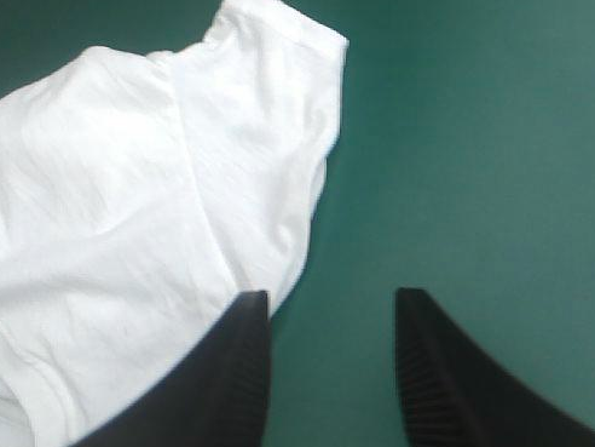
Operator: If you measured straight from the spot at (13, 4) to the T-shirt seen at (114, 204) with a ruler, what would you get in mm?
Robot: around 207 mm
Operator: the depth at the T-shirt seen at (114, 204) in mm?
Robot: around 337 mm
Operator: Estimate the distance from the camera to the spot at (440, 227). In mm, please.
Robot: around 330 mm
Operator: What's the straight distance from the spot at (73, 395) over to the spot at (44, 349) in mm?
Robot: around 29 mm
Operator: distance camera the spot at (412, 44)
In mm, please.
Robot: around 360 mm
